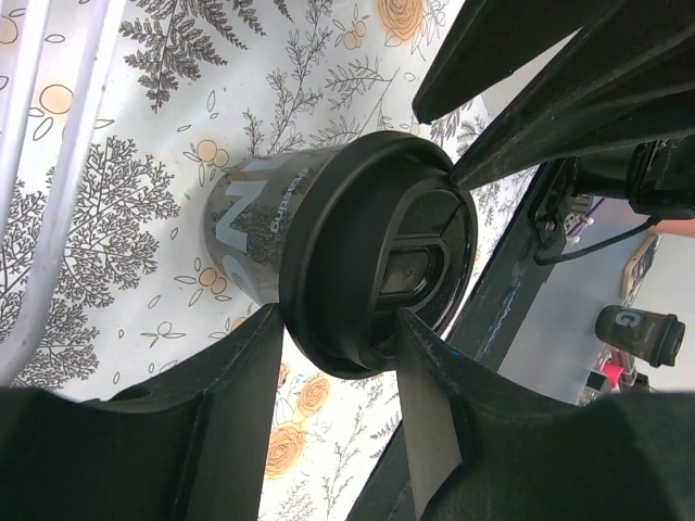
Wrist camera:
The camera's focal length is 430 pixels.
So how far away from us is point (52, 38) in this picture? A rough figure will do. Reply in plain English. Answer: Point (52, 38) sits 6 in from the camera.
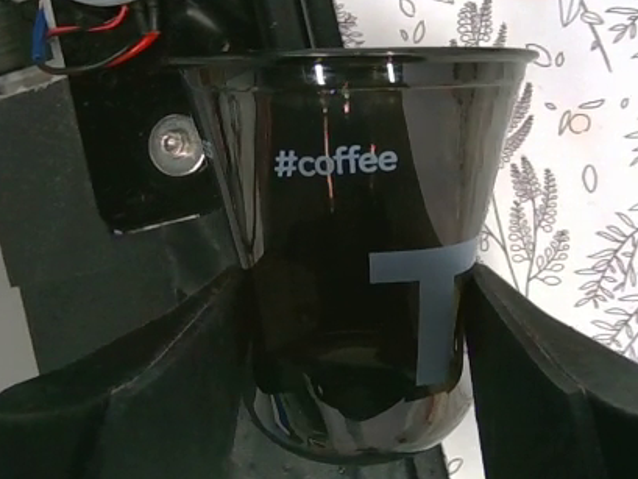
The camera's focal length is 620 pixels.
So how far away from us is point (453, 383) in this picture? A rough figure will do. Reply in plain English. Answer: Point (453, 383) sits 5 in from the camera.
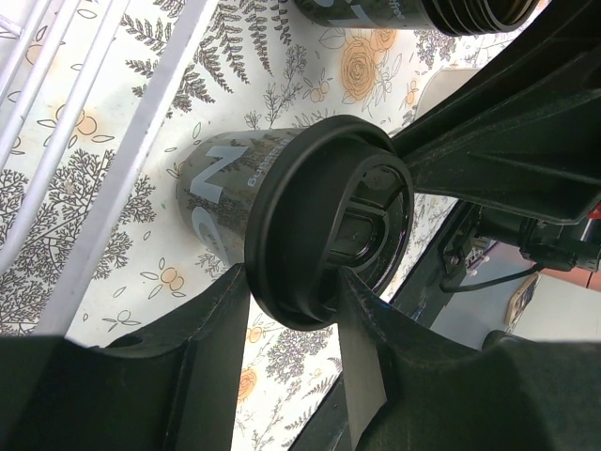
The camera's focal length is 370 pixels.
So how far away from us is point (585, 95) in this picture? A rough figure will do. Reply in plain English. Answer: Point (585, 95) sits 5 in from the camera.
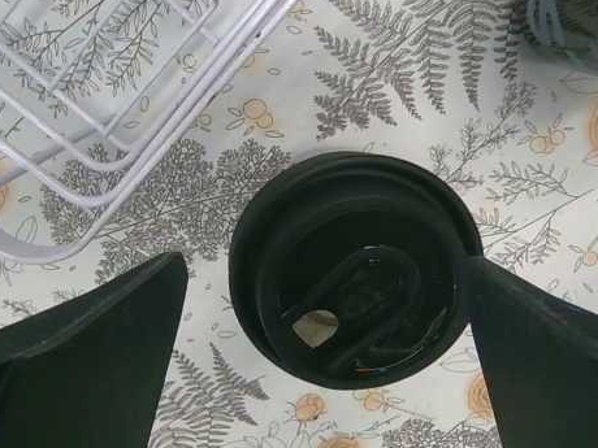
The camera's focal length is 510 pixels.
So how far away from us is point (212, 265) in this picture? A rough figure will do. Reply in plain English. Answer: Point (212, 265) sits 11 in from the camera.
